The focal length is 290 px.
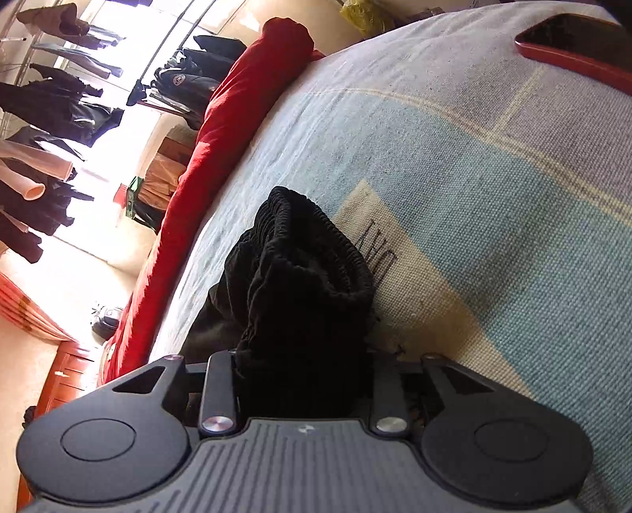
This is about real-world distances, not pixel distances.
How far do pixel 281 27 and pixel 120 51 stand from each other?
1.952 m

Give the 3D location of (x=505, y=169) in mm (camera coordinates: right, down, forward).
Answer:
(85, -44, 99)

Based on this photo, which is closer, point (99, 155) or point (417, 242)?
point (417, 242)

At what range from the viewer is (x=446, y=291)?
0.108 metres

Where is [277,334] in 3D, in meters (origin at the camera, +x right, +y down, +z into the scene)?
(-0.009, 0.021, 0.093)

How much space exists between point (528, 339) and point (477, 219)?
0.054m

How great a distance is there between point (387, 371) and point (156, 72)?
5.951 ft

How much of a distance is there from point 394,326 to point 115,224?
286.2 centimetres

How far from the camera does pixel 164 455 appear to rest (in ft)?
0.145

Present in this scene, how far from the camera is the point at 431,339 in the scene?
10.8 centimetres

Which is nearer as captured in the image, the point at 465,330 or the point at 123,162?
the point at 465,330

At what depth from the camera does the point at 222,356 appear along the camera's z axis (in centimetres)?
9.1

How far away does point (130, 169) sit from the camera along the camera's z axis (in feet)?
6.883

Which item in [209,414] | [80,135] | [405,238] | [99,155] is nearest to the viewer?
[209,414]

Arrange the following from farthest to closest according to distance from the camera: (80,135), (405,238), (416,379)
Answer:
(80,135) > (405,238) > (416,379)

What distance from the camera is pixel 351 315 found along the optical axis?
0.311 ft

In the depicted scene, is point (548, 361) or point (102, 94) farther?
point (102, 94)

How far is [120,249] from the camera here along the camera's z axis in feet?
7.995

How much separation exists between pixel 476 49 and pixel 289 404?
0.793ft

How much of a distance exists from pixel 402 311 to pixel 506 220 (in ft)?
0.195

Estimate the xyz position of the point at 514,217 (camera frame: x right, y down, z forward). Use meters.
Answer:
(0.080, -0.021, 0.092)

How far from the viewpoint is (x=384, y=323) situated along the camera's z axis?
130 millimetres

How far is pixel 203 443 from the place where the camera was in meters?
0.050
